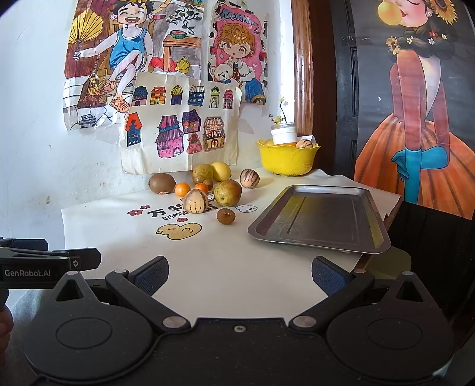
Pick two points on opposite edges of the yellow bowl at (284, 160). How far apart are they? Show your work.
Physical size: about 16.3 cm
Edges: (260, 156), (313, 160)
Apparent size = sqrt((313 - 260)^2 + (160 - 156)^2) = 53 px
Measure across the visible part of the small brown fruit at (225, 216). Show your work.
Physical size: about 2.9 cm
Edges: (217, 213), (234, 219)
Apparent size = sqrt((234 - 217)^2 + (219 - 213)^2) = 18 px
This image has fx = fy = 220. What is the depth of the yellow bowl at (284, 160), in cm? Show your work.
Depth = focal length * physical size / apparent size = 220 * 16.3 / 53 = 67.7 cm
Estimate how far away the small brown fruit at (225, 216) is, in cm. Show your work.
Depth = focal length * physical size / apparent size = 220 * 2.9 / 18 = 35.4 cm
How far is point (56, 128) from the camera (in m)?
0.335
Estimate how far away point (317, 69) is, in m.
0.669
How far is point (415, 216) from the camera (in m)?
0.695
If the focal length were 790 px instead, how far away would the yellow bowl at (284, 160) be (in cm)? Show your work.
Depth = focal length * physical size / apparent size = 790 * 16.3 / 53 = 243.0 cm
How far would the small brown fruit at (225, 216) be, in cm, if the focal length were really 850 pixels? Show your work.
Depth = focal length * physical size / apparent size = 850 * 2.9 / 18 = 136.9 cm
